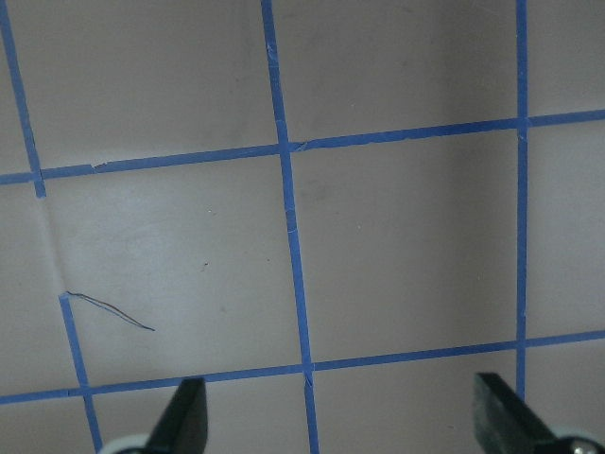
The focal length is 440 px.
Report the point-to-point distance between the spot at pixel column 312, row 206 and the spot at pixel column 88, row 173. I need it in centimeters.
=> Straight-line distance, the spot at pixel column 312, row 206 to the spot at pixel column 88, row 173: 22.5 centimeters.
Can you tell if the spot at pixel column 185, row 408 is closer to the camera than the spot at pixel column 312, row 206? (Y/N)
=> Y
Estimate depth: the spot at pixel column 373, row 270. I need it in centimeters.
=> Seen from the camera, the spot at pixel column 373, row 270 lies at a depth of 46.5 centimeters.
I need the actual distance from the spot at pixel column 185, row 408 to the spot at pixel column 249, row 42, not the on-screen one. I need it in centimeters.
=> In the real scene, the spot at pixel column 185, row 408 and the spot at pixel column 249, row 42 are separated by 36.6 centimeters, point to point.
